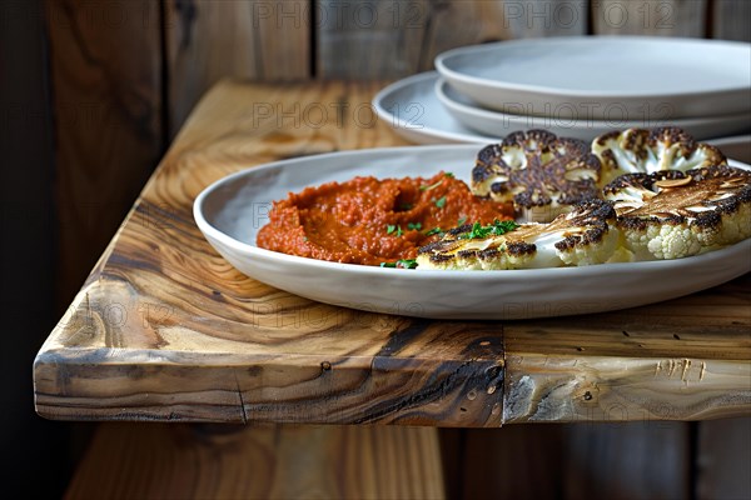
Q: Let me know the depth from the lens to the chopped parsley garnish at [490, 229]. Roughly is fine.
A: 30 inches
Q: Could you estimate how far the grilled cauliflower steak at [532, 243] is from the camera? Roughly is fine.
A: 29 inches
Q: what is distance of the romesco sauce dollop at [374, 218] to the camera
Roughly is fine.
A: 33 inches
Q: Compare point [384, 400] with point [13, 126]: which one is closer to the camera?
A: point [384, 400]
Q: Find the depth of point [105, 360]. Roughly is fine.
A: 28 inches
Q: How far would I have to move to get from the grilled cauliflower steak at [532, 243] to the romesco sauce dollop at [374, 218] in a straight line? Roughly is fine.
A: 5 inches
